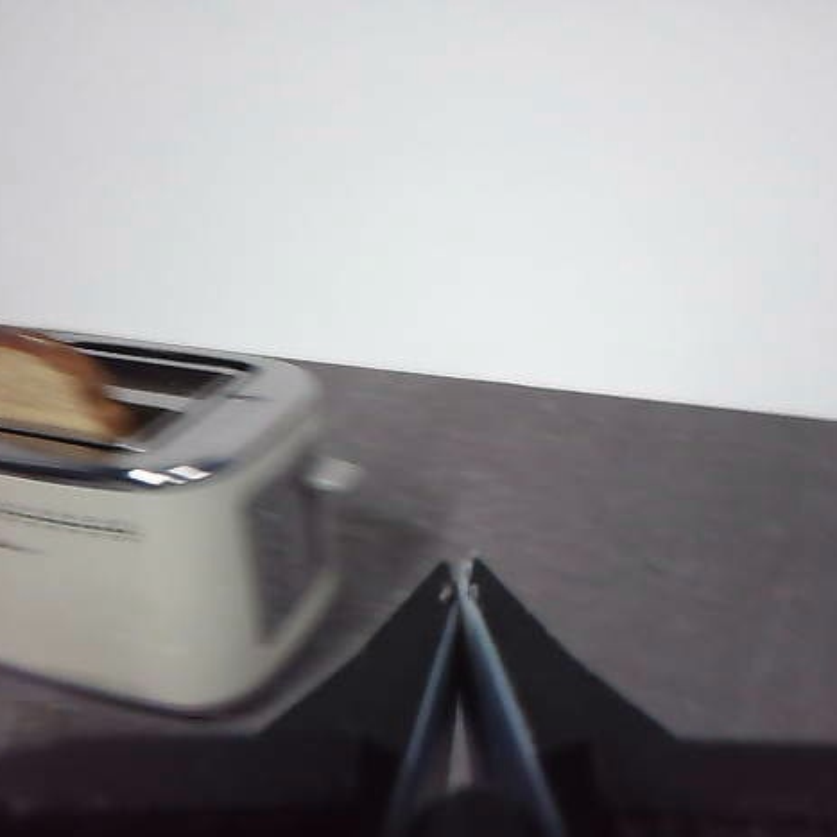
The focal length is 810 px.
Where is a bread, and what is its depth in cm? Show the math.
Location: (13, 375)
Edge pixels: (31, 424), (47, 337)
Apparent span = sqrt((47 - 31)^2 + (424 - 337)^2) = 88 px
Actual span: about 4.9 cm
Depth = focal length * actual span / apparent span = 810 * 4.9 / 88 = 45.1 cm
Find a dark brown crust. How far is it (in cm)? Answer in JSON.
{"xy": [29, 343], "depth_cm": 43.2}
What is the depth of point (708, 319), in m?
0.778
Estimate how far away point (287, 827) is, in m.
0.053
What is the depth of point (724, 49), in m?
0.676
